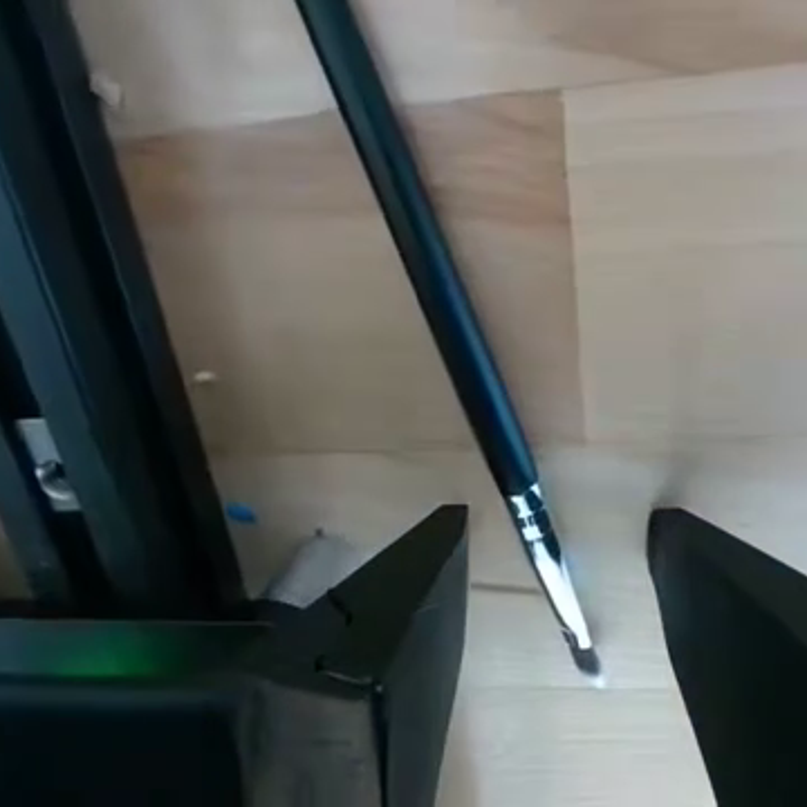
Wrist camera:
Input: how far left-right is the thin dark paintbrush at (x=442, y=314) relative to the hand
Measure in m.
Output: left by 0.017
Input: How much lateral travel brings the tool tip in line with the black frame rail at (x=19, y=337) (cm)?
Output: left by 6.4
